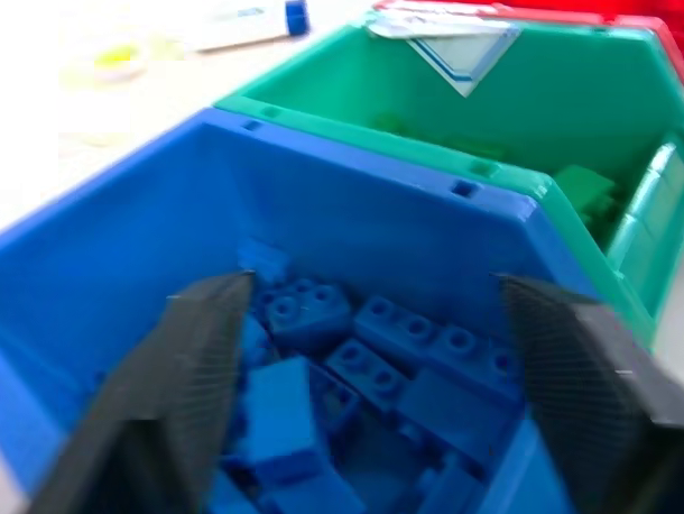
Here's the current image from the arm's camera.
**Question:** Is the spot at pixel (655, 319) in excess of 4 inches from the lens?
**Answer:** Yes.

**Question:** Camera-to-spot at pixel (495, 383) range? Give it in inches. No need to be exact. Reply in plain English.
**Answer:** Approximately 6 inches.

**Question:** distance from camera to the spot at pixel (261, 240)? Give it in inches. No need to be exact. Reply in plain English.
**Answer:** Maybe 9 inches.

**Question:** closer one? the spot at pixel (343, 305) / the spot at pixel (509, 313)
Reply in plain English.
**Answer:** The spot at pixel (509, 313), it seems.

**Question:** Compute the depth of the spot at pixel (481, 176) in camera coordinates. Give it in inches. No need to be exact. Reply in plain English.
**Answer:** I'd say 5 inches.

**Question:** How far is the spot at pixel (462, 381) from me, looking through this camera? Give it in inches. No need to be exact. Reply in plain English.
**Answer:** Its depth is about 6 inches.

